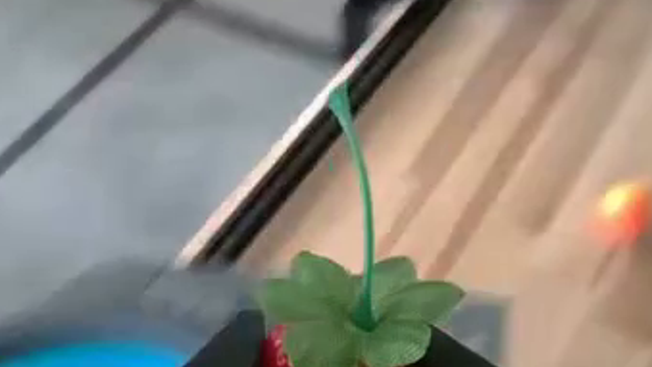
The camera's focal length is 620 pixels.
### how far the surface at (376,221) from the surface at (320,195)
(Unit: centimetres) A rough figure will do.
I'd say 5 centimetres.

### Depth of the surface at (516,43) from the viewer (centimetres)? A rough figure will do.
Roughly 59 centimetres.

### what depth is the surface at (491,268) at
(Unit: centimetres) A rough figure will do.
Around 45 centimetres.

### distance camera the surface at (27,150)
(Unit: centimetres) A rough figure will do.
182 centimetres from the camera.

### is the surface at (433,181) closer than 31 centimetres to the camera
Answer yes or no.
No.

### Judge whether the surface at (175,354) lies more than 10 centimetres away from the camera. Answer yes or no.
Yes.

